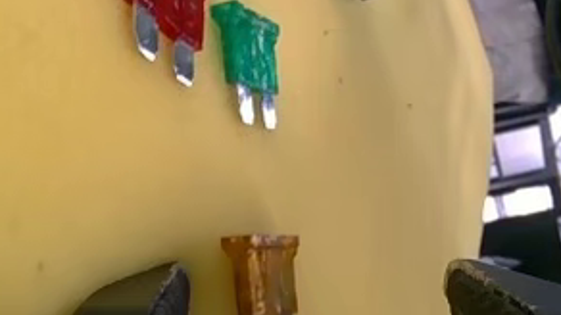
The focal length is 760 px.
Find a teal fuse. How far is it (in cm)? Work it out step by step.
Position in the image: (250, 35)
Edges: (242, 4), (268, 128)
Apparent size = √((268 - 242)² + (128 - 4)²) = 127 px
True size ≈ 2.3 cm
Distance from the camera = focal length · true size / apparent size = 760 · 2.3 / 127 = 13.8 cm
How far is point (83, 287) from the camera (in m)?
0.085
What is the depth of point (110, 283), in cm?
9.0
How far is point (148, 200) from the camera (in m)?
0.101
